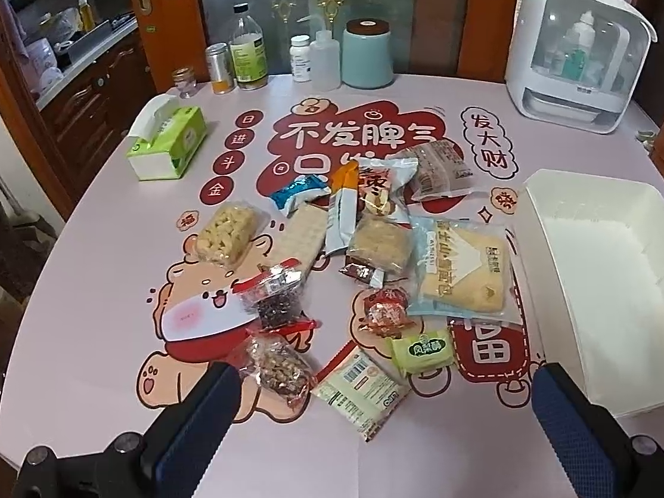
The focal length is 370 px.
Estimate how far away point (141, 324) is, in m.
0.38
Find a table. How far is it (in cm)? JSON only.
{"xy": [87, 356], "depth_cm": 34.6}
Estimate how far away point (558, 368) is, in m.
0.10
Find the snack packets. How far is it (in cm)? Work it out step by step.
Pixel: (361, 249)
Edge pixels: (354, 234), (410, 256)
Apparent size = √((410 - 354)² + (256 - 234)²) = 60 px
Real size ≈ 6.7 cm
Distance from the camera = focal length × real size / apparent size = 370 × 6.7 / 60 = 41.3 cm
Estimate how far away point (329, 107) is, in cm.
65.7
